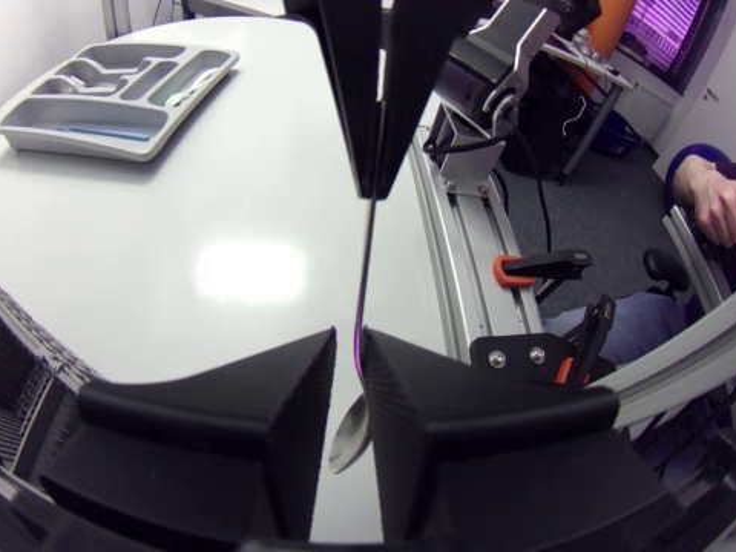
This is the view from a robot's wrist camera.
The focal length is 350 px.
The camera depth at the spot at pixel column 333, row 302 is 29.7 centimetres.
Checking the spot at pixel column 456, row 201 against the spot at pixel column 144, row 321, the farther from the camera turns out to be the spot at pixel column 456, row 201.
The spot at pixel column 420, row 46 is at a depth of 7.2 centimetres.
The distance between the lens and the spot at pixel column 324, row 505 is 20.9 centimetres.
In the real scene, the spot at pixel column 144, row 321 and the spot at pixel column 532, row 207 are separated by 164.3 centimetres, point to point.
